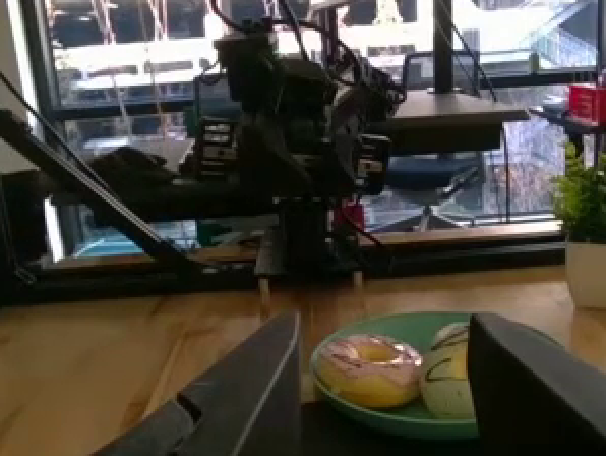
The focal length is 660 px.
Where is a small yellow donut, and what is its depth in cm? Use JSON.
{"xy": [369, 365], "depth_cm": 48.8}
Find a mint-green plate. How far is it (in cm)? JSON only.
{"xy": [409, 420], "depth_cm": 43.6}
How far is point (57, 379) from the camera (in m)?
0.573
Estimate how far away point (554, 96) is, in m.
3.411
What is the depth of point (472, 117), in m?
1.107
